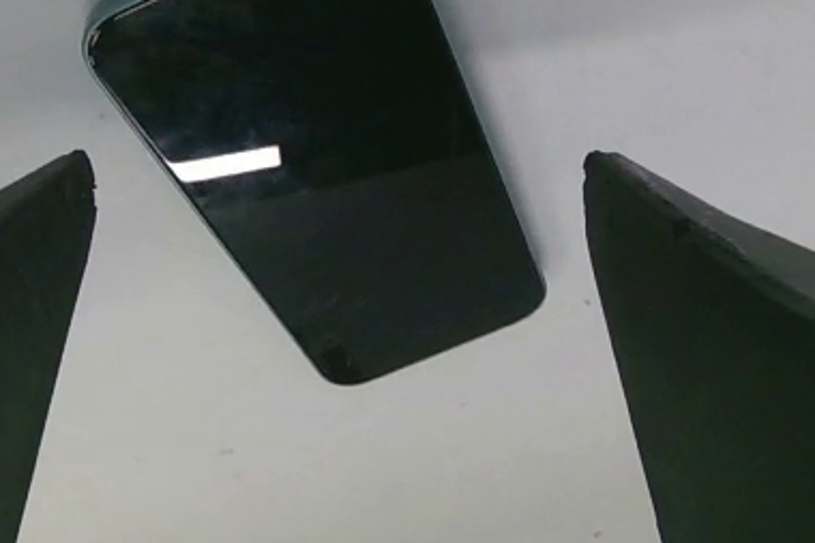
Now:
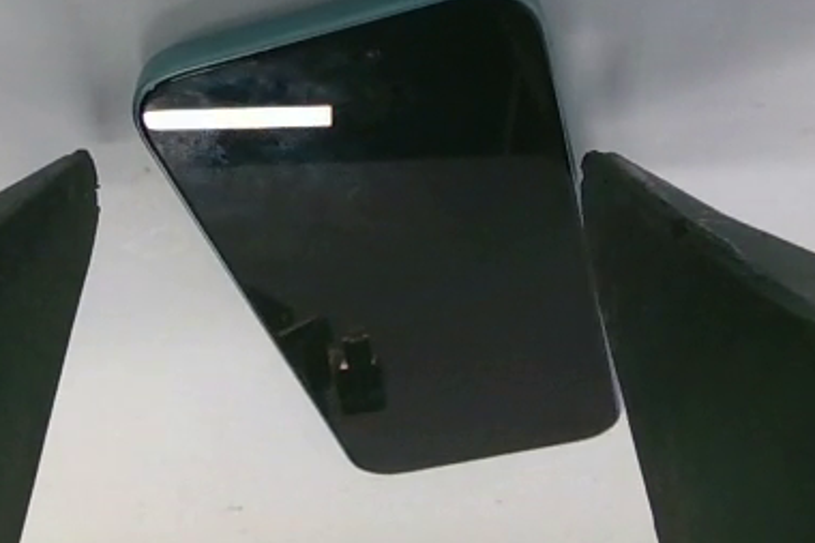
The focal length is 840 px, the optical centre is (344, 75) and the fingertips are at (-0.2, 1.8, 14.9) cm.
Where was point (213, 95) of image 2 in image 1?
[148, 28]
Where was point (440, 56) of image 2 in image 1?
out of view
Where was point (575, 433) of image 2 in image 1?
[514, 314]
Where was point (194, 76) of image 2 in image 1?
[131, 13]
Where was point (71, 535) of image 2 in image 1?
[73, 493]
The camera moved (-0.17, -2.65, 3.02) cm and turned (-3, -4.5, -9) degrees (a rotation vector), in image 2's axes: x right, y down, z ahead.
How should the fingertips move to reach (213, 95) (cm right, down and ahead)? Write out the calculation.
Same point in image 1: (148, 28)
Lens distortion: small
Without the rotation = (148, 28) rotated by (3, 4.5, 9) degrees = (228, -40)
Disparity in y = -40 − 95 = -135 px
Pixels from centre = -40 − 75 = -115 px
Depth = (focal length × move down − pixels from centre × move ahead) / disparity = (840 × (-2.65) − (-115) × 3.02) / (-135) = (-2226 − (-347.3)) / (-135) = -1878.7 / (-135) = 13.9 cm
Right of the camera = (x − centre x) × depth / focal length = (213 − 344) × 13.9 / 840 = -2.2 cm
Down from the camera = (y − centre y) × depth / focal length = (95 − 75) × 13.9 / 840 = 0.3 cm
Offset = (right, down, depth) − fingertips = (-2.2, 0.3, 13.9) − (-0.2, 1.8, 14.9) = (-2.0, -1.5, -1.0) cm
Between the fingers? maybe
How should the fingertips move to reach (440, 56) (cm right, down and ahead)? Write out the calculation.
Same point in image 1: out of view, so can't triangulate
Depth by eye ≈ 13.7 cm
Right of the camera = (x − centre x) × depth / focal length = (440 − 344) × 13.7 / 840 = 1.6 cm
Down from the camera = (y − centre y) × depth / focal length = (56 − 75) × 13.7 / 840 = -0.3 cm
Offset = (right, down, depth) − fingertips = (1.6, -0.3, 13.7) − (-0.2, 1.8, 14.9) = (1.8, -2.1, -1.2) cm
Between the fingers? no
